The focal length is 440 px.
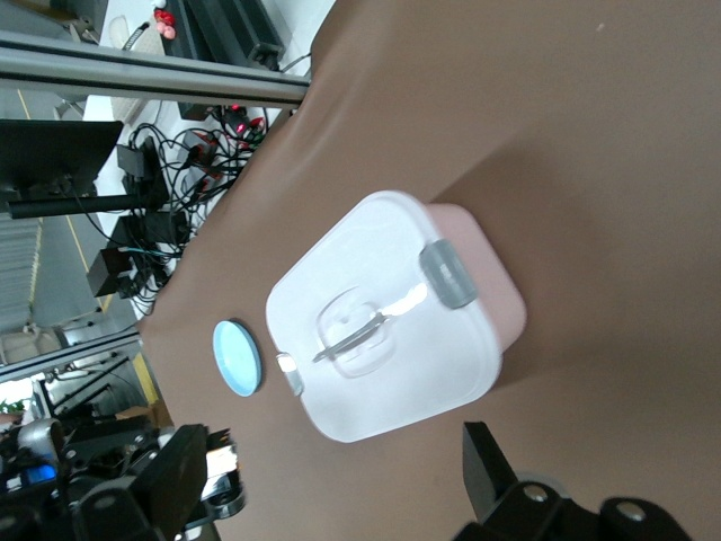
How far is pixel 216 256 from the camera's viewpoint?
3.340 feet

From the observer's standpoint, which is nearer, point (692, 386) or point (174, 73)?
point (692, 386)

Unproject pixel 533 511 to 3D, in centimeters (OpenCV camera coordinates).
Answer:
(3.8, 5.4, 9.7)

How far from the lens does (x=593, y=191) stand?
1.484 ft

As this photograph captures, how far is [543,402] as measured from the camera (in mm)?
537

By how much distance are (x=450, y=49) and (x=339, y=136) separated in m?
0.217

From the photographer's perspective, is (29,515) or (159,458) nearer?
(29,515)

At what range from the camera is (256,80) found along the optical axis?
0.614 m

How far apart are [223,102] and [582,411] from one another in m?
0.605

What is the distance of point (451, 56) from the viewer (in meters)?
0.529

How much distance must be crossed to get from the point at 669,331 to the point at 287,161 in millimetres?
614

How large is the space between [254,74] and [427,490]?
2.264 ft

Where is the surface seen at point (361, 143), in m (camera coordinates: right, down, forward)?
(-0.003, -0.192, 0.652)

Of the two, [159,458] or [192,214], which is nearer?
[159,458]

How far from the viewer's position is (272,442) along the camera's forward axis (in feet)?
3.351

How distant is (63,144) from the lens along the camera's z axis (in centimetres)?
92.0

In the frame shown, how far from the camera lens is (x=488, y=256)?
1.664 ft
